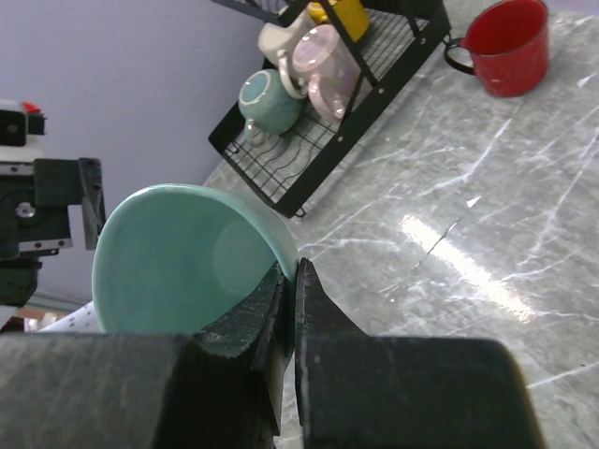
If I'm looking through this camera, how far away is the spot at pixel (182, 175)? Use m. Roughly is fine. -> 0.85
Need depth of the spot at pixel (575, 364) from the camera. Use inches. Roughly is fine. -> 14
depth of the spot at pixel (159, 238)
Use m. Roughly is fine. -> 0.16
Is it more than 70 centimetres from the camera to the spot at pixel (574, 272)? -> no
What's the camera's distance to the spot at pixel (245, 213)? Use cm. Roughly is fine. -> 13
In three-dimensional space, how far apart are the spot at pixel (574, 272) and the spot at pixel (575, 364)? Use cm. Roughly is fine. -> 9
